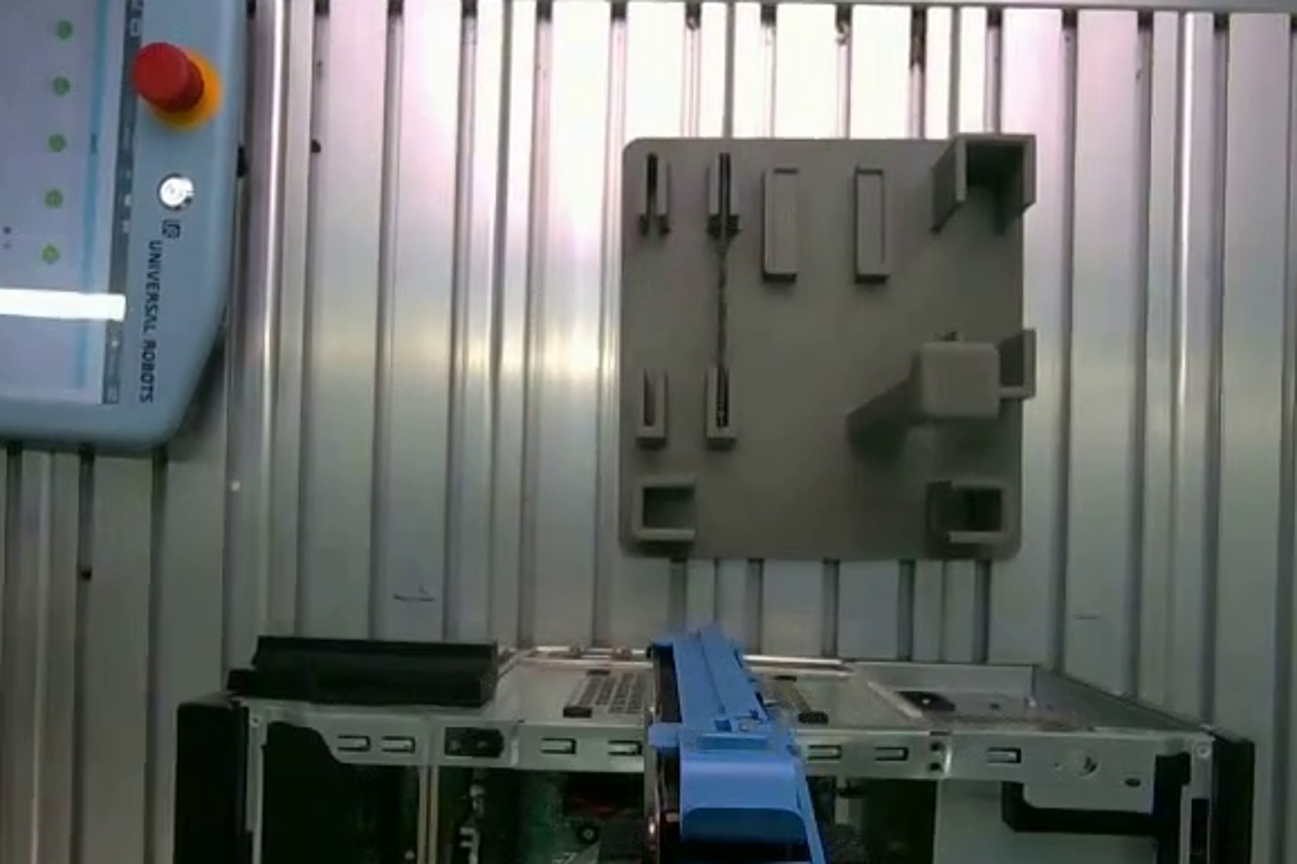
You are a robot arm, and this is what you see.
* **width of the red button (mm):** 30
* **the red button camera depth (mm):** 414
